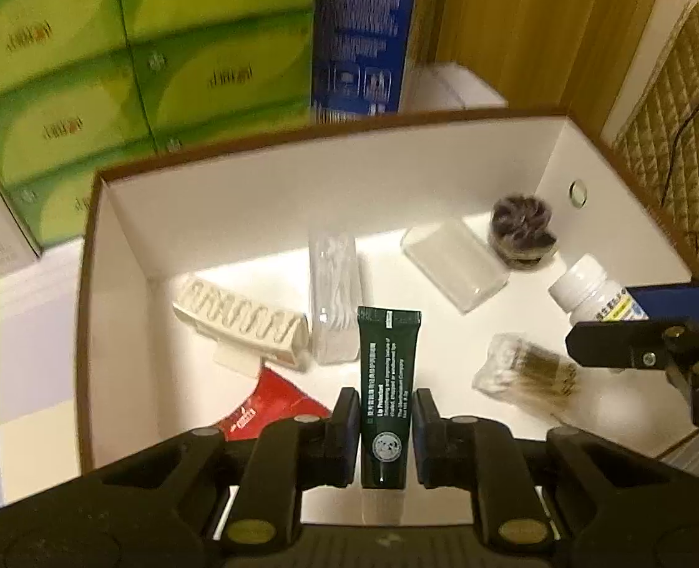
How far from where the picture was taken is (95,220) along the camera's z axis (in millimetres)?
235

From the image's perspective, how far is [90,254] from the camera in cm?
22.1

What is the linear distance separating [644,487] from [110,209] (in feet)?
0.970

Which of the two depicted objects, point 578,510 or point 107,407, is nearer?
point 578,510

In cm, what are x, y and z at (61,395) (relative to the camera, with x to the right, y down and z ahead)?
(-21.2, 7.8, 28.7)

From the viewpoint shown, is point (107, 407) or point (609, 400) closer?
point (107, 407)

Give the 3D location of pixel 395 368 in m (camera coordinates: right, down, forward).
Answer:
(0.013, 0.023, 0.129)

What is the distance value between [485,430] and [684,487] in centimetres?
4.4

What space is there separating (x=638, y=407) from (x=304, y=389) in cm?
23.2

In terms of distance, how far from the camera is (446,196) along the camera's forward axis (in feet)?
1.124

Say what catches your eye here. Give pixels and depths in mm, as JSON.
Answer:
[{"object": "brown-rimmed white box", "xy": [598, 152], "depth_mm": 291}, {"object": "dark green tube", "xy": [387, 381], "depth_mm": 128}]

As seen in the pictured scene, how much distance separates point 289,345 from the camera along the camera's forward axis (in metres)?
0.268

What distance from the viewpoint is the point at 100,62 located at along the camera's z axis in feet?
0.827

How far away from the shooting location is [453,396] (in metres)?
0.301

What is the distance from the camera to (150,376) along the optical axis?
27.8 cm

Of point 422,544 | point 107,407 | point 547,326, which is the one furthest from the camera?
point 547,326

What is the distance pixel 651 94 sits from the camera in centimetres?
69.1

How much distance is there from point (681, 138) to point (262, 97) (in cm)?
77.0
